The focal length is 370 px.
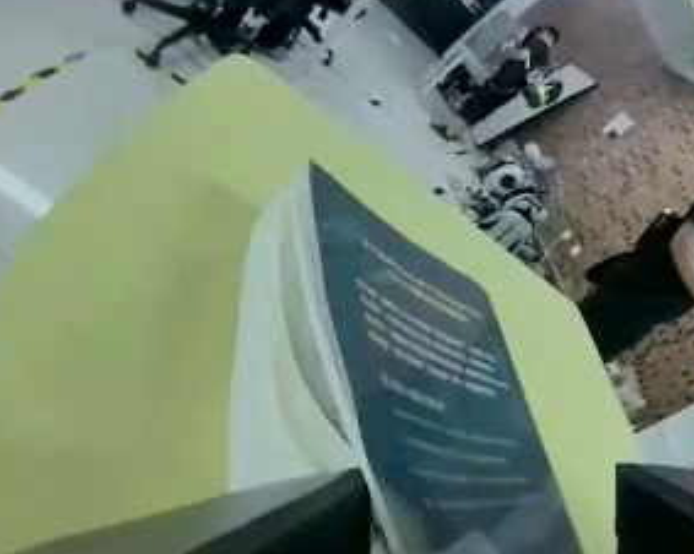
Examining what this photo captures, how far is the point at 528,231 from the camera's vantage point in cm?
216.2

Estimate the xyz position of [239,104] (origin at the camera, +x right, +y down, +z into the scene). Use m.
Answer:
(-0.094, -0.138, 0.305)

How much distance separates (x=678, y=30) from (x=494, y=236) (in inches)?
124.64

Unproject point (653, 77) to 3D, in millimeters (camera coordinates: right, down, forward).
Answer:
(3177, -2364, 2871)

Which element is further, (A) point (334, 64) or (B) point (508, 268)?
(A) point (334, 64)

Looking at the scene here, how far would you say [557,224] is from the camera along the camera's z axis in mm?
3262

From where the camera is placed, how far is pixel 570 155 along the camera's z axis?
3.513m

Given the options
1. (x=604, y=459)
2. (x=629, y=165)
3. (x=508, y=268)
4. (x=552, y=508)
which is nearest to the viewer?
(x=552, y=508)

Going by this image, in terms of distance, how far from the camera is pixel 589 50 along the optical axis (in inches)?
158.49

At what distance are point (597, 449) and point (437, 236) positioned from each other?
0.304 metres

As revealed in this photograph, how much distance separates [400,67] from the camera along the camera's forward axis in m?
4.180

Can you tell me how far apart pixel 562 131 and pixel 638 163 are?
131.2cm

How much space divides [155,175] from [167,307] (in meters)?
0.085

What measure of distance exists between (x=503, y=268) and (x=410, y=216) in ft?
0.532

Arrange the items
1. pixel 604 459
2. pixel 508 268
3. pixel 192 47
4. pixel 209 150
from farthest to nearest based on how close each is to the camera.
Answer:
pixel 192 47 > pixel 508 268 > pixel 604 459 > pixel 209 150

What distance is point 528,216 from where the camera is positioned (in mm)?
2249

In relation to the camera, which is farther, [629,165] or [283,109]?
[629,165]

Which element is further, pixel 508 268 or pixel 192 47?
pixel 192 47

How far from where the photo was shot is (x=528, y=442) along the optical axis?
194 millimetres

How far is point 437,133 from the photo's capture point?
3.493 meters

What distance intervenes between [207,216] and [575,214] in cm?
372.4

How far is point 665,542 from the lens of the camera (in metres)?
0.059

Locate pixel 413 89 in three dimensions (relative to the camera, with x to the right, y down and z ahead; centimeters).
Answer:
(62.9, -211.9, 394.3)
